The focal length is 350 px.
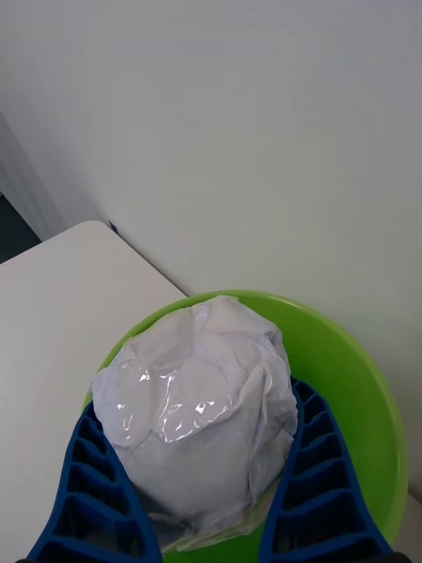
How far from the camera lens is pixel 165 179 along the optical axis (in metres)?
0.411

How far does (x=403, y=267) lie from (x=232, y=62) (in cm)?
18.9

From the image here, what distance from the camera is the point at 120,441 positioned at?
9.4 centimetres

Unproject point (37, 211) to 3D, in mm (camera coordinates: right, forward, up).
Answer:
(-657, 1328, 281)

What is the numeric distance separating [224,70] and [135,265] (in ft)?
1.196

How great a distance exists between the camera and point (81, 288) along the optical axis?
1.795ft

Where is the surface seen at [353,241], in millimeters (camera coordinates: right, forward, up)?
(106, 250, 31)

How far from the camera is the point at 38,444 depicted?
0.389m

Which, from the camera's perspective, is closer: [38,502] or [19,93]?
[38,502]

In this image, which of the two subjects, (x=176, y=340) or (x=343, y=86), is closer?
(x=176, y=340)

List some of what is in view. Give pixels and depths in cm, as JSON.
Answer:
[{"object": "trash", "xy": [195, 422], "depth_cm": 9.0}]

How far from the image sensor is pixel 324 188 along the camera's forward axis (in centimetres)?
24.5

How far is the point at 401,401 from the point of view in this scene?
0.300 meters

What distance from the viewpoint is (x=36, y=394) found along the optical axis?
431 mm

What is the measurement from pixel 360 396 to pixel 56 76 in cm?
56.5

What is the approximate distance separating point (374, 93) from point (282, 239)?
0.140 meters

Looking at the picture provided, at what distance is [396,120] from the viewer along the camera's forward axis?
7.34 inches

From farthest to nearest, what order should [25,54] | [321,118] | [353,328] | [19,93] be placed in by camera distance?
1. [19,93]
2. [25,54]
3. [353,328]
4. [321,118]
